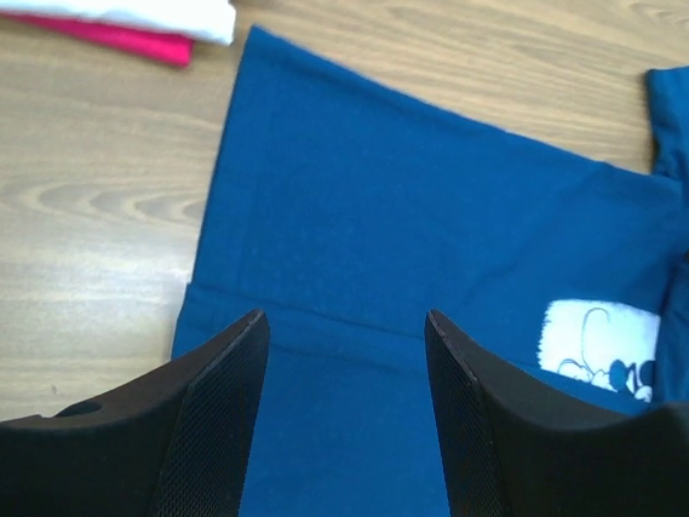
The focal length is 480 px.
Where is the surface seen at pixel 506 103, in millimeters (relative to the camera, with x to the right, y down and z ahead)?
(133, -127, 382)

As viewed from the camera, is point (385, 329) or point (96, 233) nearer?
point (96, 233)

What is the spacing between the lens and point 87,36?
10.97 inches

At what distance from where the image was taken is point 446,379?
10.7cm

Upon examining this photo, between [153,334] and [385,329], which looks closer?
[153,334]

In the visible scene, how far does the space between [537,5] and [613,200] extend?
0.600 ft

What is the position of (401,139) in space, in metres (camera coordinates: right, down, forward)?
(0.042, -0.087, 0.347)

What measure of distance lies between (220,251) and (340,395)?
12.0cm

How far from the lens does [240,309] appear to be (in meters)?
0.299

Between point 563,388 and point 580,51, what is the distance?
0.970ft

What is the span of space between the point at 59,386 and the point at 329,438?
159 millimetres

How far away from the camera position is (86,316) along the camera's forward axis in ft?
0.895

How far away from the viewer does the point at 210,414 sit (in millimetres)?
94

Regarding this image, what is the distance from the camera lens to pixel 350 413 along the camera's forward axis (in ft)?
1.015

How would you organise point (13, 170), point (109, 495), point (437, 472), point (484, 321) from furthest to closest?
point (484, 321)
point (437, 472)
point (13, 170)
point (109, 495)

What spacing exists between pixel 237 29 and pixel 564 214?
28.7cm

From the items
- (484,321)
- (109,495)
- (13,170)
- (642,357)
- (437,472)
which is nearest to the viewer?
(109,495)

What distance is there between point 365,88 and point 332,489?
0.895 ft

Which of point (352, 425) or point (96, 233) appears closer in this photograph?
point (96, 233)

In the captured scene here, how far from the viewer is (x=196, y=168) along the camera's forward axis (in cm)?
30.1

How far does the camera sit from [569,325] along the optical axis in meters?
0.374

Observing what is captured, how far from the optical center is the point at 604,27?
428mm

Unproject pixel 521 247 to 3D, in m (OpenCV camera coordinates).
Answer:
(0.140, -0.009, 0.368)
